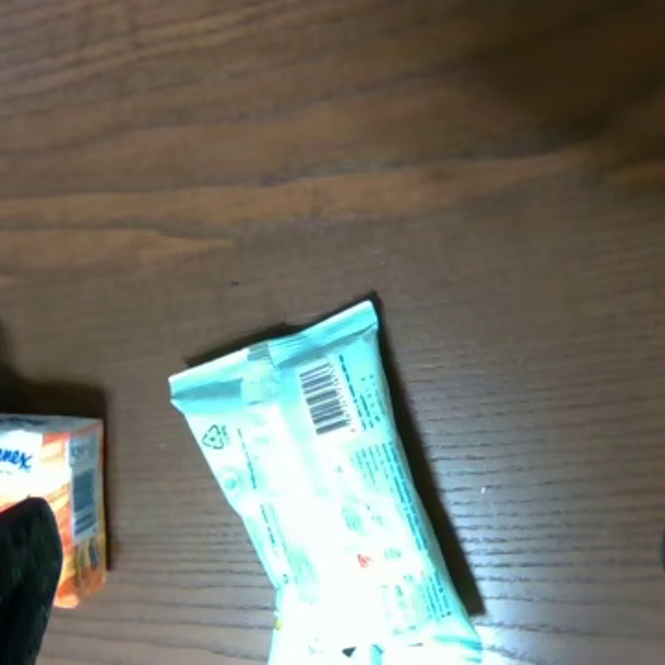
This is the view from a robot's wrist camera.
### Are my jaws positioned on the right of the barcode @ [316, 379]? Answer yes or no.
yes

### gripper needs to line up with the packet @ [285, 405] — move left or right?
left

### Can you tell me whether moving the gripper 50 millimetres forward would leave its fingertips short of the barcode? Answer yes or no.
yes

